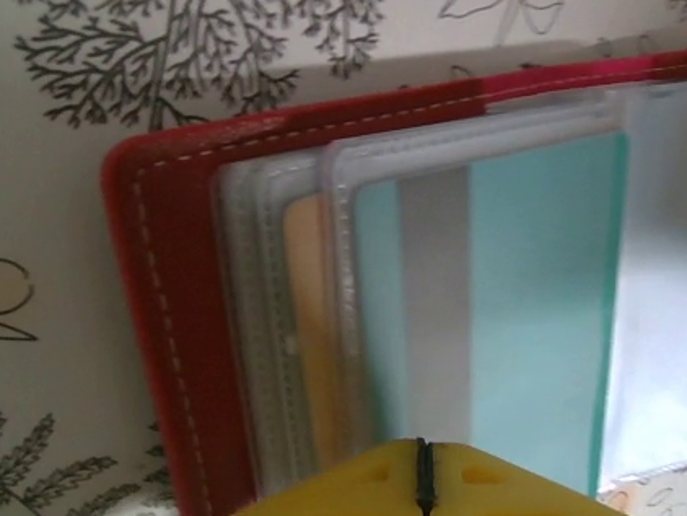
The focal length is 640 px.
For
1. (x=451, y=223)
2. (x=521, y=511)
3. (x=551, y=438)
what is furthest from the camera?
(x=551, y=438)

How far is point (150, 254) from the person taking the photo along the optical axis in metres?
0.082

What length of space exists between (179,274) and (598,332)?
7.5 centimetres

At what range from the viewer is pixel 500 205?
94mm

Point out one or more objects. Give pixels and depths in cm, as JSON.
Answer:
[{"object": "orange card", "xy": [305, 323], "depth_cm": 8.8}]

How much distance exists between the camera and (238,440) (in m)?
0.094

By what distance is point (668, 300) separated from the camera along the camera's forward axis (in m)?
0.124

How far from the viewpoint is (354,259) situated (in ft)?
0.282

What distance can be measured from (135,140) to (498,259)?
0.178 ft

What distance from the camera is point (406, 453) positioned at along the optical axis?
8.5 centimetres

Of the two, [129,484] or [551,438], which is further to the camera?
[551,438]

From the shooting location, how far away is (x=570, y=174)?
0.325 ft

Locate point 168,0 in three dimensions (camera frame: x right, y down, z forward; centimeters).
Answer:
(-2.1, -3.1, 7.8)

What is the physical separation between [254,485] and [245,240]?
0.130 ft

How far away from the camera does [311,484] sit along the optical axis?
3.10 inches

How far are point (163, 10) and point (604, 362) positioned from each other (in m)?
0.096

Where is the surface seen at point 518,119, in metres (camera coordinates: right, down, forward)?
(0.027, -0.021, 0.094)

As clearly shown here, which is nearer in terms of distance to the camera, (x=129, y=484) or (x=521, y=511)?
(x=521, y=511)
